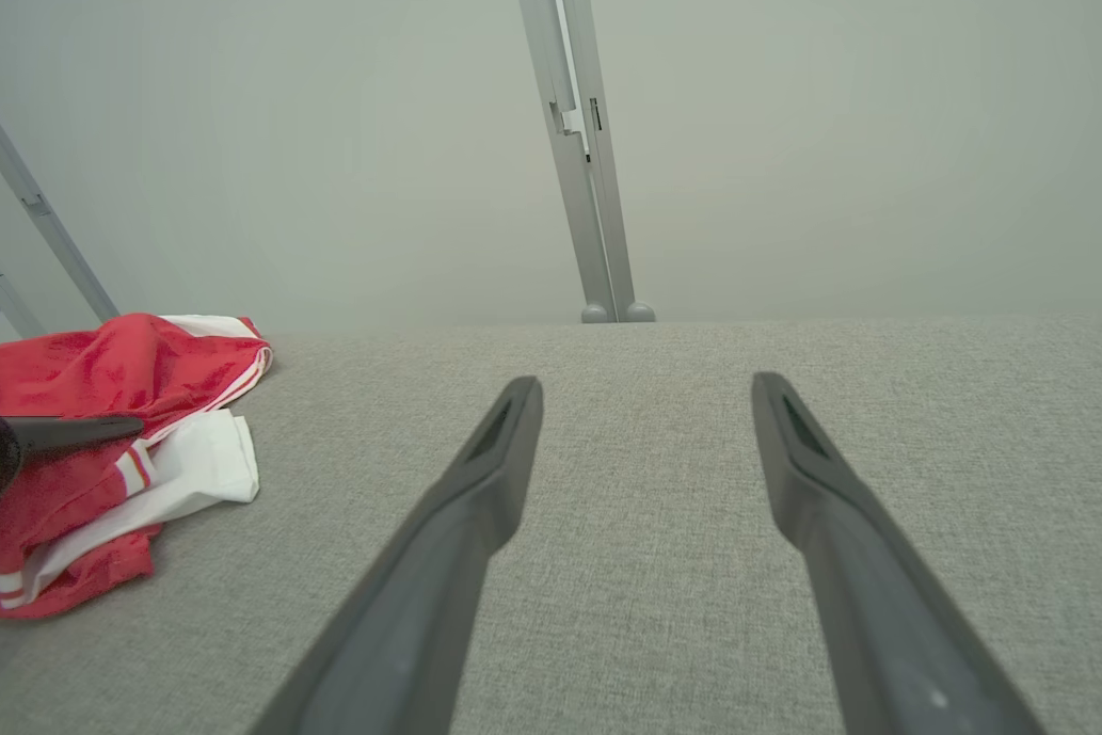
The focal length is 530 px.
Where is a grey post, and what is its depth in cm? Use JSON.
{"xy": [579, 181], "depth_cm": 66.1}
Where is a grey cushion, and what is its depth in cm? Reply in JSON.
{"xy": [960, 416], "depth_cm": 26.0}
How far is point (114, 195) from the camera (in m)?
0.864
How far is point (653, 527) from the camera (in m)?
0.225
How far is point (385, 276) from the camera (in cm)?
81.3
